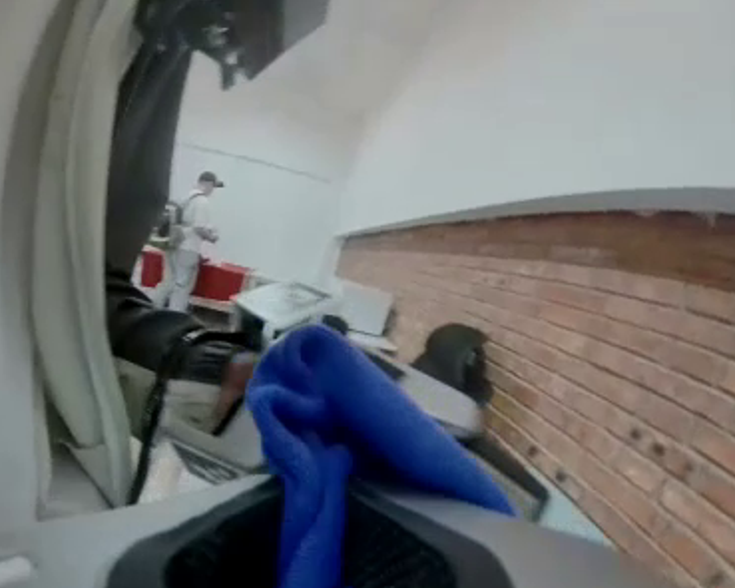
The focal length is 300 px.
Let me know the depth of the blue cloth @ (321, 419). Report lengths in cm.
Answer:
It's roughly 9 cm from the lens.
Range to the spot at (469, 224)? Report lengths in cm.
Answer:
About 133 cm.
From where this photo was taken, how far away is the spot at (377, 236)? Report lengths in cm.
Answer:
254 cm or so.
